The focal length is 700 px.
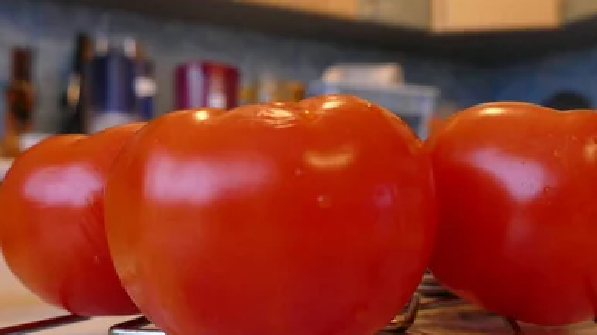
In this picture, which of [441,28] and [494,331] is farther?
[441,28]

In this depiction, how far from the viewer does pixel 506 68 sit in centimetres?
285

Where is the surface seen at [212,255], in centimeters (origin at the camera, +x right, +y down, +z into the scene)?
(-3, 3, 22)

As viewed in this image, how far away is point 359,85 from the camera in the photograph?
2.20 m

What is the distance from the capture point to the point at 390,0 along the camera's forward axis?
2.25 meters

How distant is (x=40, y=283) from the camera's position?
12.7 inches

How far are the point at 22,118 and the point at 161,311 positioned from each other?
1.89 meters

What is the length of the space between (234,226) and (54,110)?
2020mm

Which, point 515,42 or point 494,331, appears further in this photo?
point 515,42

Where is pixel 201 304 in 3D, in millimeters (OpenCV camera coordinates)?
(-31, 45, 228)

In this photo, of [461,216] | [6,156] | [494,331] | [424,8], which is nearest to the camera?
[461,216]

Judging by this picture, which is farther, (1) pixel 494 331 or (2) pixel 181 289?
(1) pixel 494 331

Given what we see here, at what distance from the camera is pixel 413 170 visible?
240mm

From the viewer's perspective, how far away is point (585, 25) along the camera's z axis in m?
2.27

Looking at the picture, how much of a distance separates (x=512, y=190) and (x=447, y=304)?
16 centimetres

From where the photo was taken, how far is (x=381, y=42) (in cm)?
252

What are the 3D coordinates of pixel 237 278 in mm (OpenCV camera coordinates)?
(-19, 36, 224)

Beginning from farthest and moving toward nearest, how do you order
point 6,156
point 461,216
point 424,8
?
point 424,8
point 6,156
point 461,216

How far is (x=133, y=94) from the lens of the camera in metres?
2.00

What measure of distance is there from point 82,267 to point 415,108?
2.07 m

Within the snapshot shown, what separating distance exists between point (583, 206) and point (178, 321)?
0.52 feet

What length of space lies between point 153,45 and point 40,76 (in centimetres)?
35

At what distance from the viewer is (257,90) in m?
2.30
